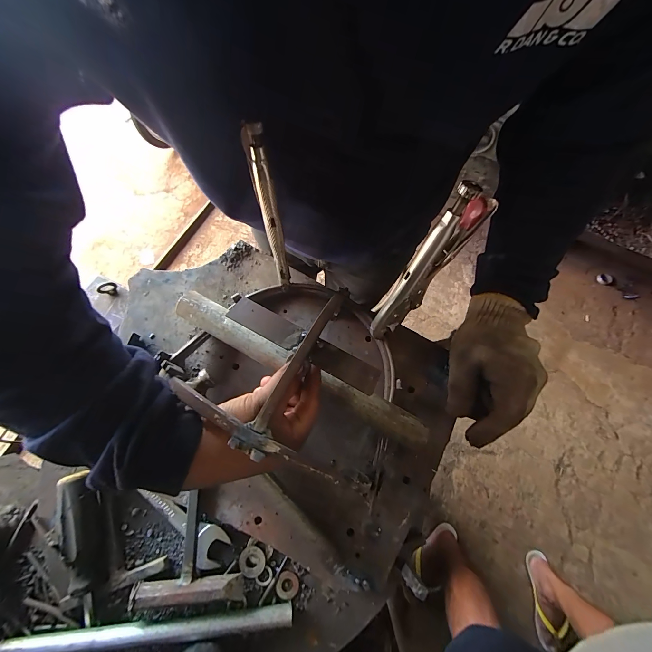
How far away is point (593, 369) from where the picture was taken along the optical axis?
129.2 centimetres

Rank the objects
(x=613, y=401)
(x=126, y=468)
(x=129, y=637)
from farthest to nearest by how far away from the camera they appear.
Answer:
(x=613, y=401), (x=129, y=637), (x=126, y=468)

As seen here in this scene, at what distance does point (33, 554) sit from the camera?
1.002 ft

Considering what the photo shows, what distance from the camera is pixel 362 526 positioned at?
0.30m

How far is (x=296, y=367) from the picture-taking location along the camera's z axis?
0.23 metres

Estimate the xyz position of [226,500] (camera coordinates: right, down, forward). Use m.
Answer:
(-0.102, 0.181, 0.304)

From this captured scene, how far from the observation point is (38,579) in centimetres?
29.9

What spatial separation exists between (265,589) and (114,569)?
149 millimetres

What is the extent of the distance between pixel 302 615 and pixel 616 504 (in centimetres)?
140.2

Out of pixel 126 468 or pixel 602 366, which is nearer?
pixel 126 468

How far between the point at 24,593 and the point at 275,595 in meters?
0.25

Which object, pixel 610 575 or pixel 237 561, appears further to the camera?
pixel 610 575

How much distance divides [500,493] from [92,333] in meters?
1.34

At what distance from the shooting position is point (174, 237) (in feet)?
4.28

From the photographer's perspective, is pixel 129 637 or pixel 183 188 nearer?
pixel 129 637

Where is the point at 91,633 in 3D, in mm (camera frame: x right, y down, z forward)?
(-208, 273, 260)

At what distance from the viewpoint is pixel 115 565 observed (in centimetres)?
28.9

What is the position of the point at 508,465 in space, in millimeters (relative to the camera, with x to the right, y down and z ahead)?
(702, 537, 1131)

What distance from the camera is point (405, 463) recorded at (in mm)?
321

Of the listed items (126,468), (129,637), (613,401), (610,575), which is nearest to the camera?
(126,468)

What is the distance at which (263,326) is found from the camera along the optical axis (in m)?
0.26

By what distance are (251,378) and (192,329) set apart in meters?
0.10

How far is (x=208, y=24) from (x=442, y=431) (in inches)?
16.92
